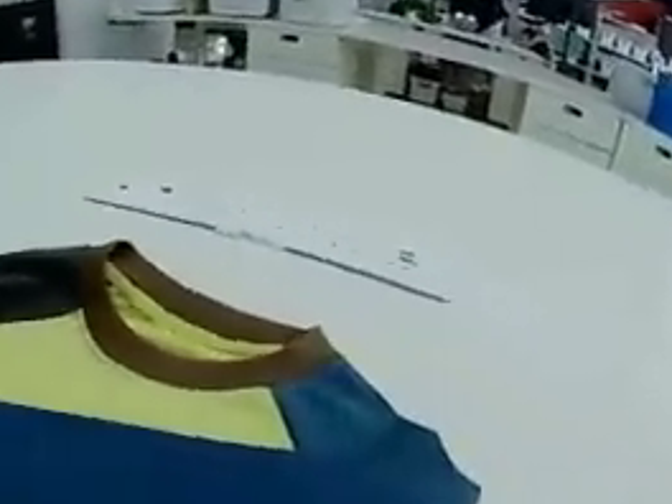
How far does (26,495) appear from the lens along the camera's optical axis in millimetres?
163

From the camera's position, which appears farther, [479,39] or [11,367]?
[479,39]

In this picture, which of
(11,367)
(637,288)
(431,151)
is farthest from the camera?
(431,151)

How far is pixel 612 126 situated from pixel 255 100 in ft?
5.668

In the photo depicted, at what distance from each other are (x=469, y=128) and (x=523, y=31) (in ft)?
16.677

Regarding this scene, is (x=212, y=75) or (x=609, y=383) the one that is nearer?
(x=609, y=383)

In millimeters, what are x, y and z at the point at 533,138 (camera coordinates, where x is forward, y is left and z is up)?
(2051, -807, 480)

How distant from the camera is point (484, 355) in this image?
1.017 feet

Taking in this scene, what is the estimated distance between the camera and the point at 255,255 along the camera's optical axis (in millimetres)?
363

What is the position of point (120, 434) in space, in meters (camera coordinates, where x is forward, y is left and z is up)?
(0.201, 0.088, -0.075)

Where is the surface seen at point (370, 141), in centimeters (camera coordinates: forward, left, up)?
(65.2, -4.6, 13.5)

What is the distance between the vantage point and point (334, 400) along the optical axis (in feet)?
0.802

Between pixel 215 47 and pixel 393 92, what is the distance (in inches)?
77.62

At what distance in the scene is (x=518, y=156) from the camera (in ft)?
2.442

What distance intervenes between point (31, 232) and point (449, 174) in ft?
1.415

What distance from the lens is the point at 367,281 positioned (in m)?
0.356

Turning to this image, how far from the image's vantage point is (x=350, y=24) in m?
2.311

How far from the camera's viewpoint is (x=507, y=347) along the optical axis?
0.322 metres

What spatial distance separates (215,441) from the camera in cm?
21.0

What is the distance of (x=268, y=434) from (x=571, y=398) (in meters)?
0.186

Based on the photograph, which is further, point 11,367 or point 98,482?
point 11,367

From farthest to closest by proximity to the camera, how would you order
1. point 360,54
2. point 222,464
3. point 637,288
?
1. point 360,54
2. point 637,288
3. point 222,464

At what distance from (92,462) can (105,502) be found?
22 millimetres
